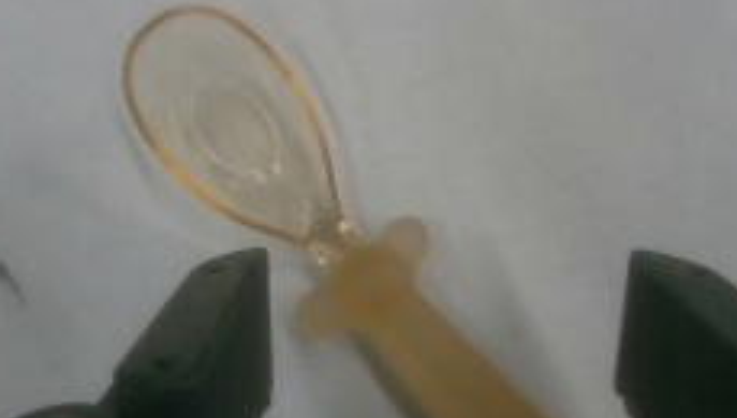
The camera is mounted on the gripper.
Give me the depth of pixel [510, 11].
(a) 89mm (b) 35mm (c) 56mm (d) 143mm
(d)

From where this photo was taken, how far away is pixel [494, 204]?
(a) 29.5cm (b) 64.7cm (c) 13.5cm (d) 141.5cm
(c)

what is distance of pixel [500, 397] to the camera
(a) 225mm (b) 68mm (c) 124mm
(c)

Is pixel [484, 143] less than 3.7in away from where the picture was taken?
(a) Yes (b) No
(b)

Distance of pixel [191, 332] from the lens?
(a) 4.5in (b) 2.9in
(b)

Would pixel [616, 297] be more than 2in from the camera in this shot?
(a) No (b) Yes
(b)

